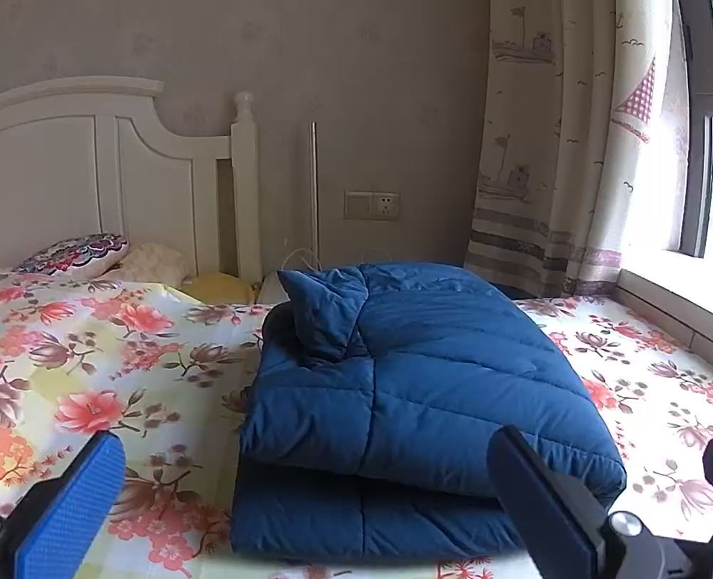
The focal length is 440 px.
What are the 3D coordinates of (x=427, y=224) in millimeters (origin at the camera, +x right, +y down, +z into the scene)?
(229, -206, 1389)

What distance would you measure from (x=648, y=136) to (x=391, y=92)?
82.0 centimetres

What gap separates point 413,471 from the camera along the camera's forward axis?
21.8cm

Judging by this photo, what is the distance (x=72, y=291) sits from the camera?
1.769ft

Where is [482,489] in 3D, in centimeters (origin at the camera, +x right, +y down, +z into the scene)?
(7.4, 11.1, 22.3)

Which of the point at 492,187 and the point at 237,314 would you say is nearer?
the point at 237,314

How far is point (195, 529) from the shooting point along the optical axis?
253mm

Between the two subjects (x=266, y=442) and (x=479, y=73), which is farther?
(x=479, y=73)

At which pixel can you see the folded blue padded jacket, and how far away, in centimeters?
[416, 405], 23.0 centimeters

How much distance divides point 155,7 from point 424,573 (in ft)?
4.967

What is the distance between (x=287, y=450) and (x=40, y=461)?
249mm

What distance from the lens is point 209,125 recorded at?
121.2 centimetres

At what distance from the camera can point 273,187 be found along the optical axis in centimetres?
129.2

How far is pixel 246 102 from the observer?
1.170 meters

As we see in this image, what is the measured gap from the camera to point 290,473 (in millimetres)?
247

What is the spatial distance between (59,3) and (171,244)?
984 millimetres

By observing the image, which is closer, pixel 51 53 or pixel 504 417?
pixel 504 417

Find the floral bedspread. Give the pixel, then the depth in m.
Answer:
[21,383], 0.338 m

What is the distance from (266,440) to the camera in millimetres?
215
